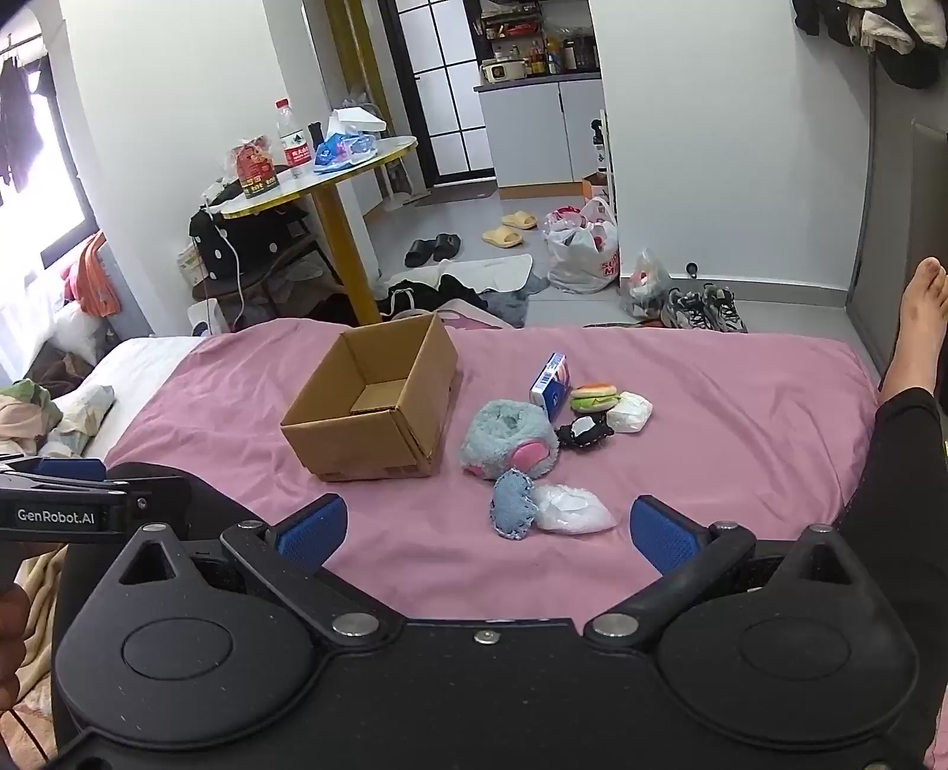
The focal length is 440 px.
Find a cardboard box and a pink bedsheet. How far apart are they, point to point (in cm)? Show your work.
Cardboard box: pixel (370, 415), depth ≈ 41.6 cm
Pink bedsheet: pixel (758, 429), depth ≈ 41.6 cm
Offset in the image plane ≈ 40.8 cm
Depth offset = 41.6 - 41.6 = 0.0 cm
Distance = √(offset in the image plane² + depth offset²) = √(40.8² + 0.0²) = 40.8 cm
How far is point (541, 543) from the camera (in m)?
0.374
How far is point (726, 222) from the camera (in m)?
1.249
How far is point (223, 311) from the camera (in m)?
1.382
